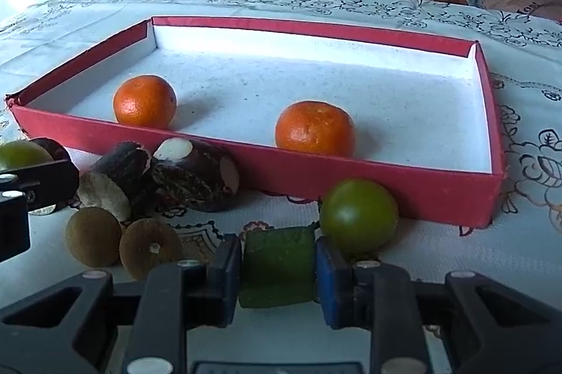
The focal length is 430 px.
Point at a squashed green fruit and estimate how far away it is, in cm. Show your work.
Pixel: (277, 266)
Edge pixels: (276, 307), (278, 228)
Size in pixels = sqrt((278 - 276)^2 + (307 - 228)^2) = 79 px
Real size: about 2.6 cm
Depth = focal length * real size / size in pixels = 430 * 2.6 / 79 = 14.2 cm
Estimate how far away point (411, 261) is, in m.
0.186
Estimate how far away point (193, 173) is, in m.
0.201
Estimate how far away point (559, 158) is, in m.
0.243
